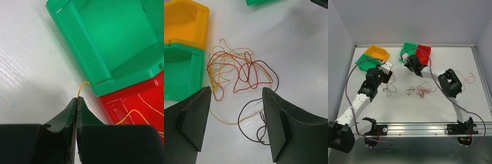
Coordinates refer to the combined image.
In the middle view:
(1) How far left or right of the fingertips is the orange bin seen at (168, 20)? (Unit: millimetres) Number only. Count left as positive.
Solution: 205
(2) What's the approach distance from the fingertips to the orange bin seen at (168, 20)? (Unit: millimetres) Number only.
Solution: 308
